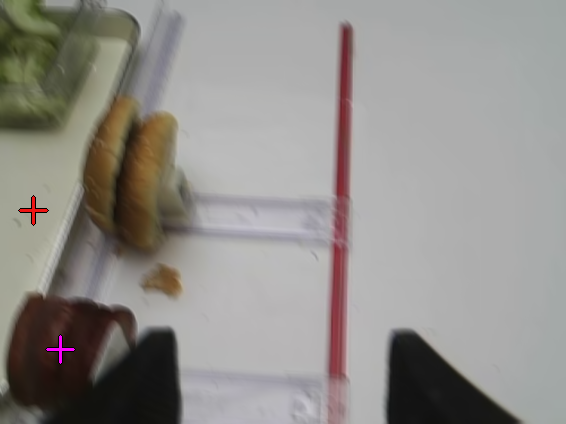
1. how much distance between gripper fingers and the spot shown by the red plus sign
approx 34.3cm
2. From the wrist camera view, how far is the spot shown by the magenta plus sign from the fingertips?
The spot shown by the magenta plus sign is 20.6cm away.
